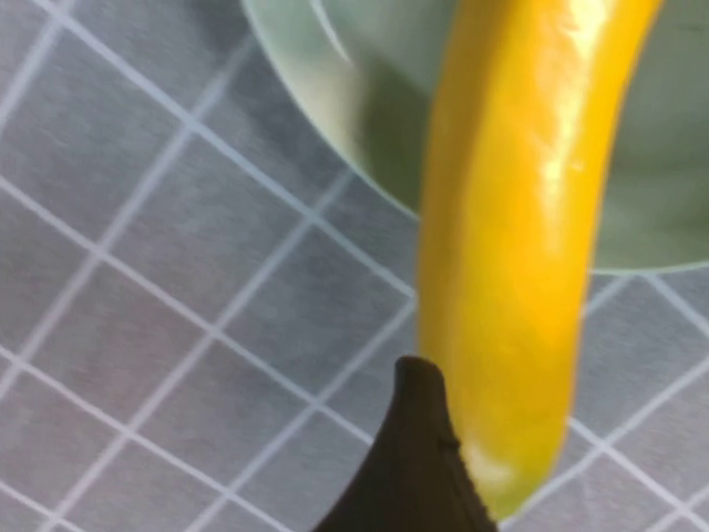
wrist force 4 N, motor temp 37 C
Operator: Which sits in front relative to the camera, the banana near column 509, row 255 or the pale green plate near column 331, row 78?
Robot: The banana
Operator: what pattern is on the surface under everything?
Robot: a grid of pale lines
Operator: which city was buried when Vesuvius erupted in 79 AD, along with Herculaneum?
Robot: Pompeii
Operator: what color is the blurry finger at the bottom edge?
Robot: black
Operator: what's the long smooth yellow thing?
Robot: a banana
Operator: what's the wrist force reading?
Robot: 4 N
